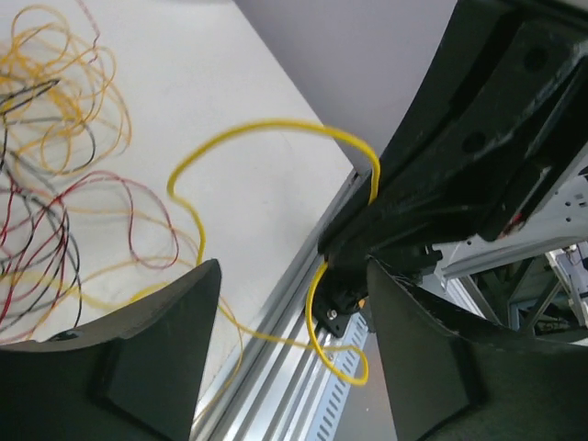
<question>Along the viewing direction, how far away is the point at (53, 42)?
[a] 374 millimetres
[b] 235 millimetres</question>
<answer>[a] 374 millimetres</answer>
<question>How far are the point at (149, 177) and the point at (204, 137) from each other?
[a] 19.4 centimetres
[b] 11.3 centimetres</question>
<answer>[b] 11.3 centimetres</answer>
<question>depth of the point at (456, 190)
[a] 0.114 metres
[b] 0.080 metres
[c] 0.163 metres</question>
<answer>[c] 0.163 metres</answer>
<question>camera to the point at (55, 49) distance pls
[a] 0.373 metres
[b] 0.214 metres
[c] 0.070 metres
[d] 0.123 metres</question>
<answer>[a] 0.373 metres</answer>
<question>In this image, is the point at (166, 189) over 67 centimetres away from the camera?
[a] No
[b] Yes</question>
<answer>[a] No</answer>
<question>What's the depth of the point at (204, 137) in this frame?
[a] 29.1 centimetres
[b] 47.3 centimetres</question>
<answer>[b] 47.3 centimetres</answer>
